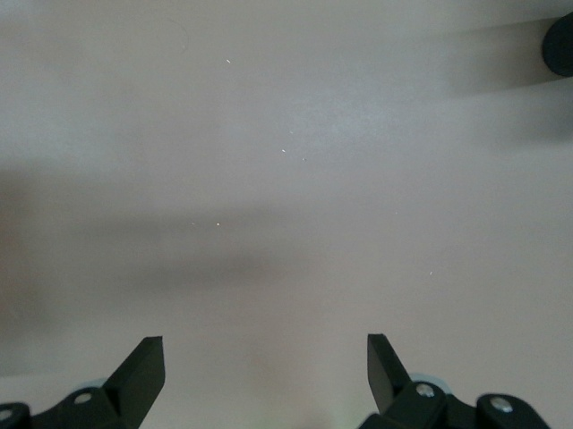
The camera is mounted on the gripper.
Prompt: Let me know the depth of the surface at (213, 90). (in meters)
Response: Roughly 0.577 meters from the viewpoint.

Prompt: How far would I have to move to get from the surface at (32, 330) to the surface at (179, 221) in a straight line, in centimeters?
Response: Somewhere around 36.3 centimeters.

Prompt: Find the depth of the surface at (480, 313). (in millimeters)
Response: I'd estimate 631 millimeters.

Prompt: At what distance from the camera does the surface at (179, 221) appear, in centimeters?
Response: It's about 61.4 centimeters away.

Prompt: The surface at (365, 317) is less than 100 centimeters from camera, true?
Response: yes

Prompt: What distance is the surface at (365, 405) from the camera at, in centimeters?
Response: Its depth is about 66.7 centimeters.

